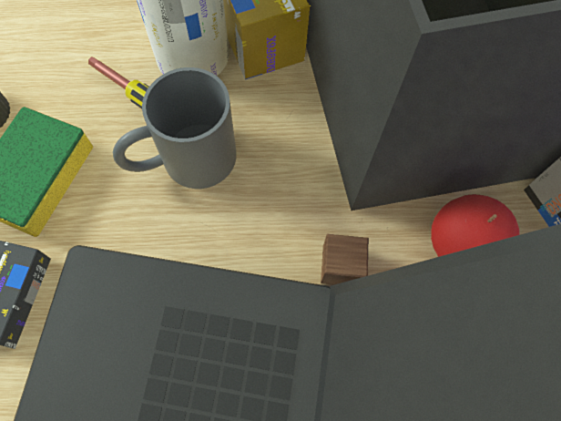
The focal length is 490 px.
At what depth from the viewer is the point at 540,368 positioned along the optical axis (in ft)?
0.733

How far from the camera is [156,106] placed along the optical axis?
16.16 inches

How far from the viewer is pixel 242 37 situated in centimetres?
44.3

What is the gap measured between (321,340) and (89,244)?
0.718 ft

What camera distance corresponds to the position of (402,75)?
0.899 ft

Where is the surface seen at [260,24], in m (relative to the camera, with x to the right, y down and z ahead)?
(-0.018, -0.163, 0.437)

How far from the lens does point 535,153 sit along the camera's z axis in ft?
1.340

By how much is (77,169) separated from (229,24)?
202 mm

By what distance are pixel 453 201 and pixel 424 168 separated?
0.126 feet

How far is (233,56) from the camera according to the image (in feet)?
1.673

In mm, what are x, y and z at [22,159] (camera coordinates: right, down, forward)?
(-229, -46, 424)

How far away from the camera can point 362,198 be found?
0.423m

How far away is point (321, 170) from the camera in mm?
461

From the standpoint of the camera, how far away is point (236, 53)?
496 millimetres

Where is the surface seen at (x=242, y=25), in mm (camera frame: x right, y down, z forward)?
(-33, -160, 431)
